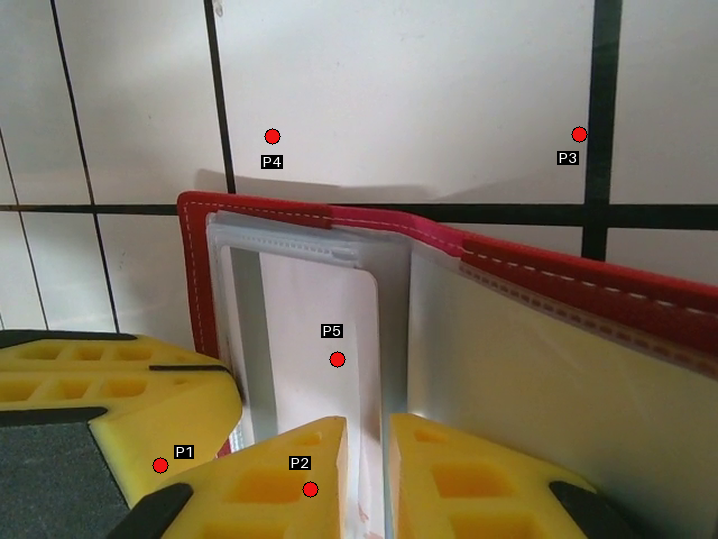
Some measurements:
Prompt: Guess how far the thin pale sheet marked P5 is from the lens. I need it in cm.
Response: 12.1

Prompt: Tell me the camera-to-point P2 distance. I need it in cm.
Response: 6.2

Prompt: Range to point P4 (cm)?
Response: 11.9

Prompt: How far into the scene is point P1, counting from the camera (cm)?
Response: 10.6

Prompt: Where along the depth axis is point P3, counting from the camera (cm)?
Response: 7.5

